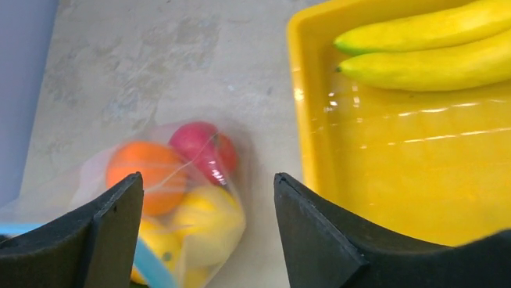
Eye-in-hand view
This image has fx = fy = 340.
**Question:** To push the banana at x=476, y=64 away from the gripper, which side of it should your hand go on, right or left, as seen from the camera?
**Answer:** Left

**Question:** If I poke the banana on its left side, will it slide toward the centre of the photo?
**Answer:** No

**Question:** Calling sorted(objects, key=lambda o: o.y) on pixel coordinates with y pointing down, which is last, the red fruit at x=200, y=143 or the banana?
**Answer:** The red fruit

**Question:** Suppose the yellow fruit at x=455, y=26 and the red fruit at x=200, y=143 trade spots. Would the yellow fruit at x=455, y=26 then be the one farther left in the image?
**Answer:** Yes

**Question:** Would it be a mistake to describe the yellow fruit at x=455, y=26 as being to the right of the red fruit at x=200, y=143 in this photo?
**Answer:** No

